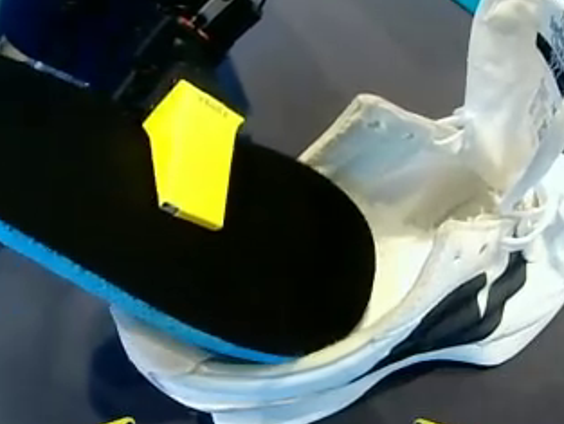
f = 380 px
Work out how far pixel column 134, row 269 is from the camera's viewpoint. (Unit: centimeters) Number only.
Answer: 8.0
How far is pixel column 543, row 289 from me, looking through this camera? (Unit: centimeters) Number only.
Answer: 16.0
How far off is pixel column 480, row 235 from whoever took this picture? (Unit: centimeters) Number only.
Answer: 11.5
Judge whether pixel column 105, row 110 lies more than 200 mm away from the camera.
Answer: no
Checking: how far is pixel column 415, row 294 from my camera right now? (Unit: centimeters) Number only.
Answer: 11.3
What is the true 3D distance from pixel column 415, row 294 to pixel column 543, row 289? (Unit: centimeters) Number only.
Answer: 10.4
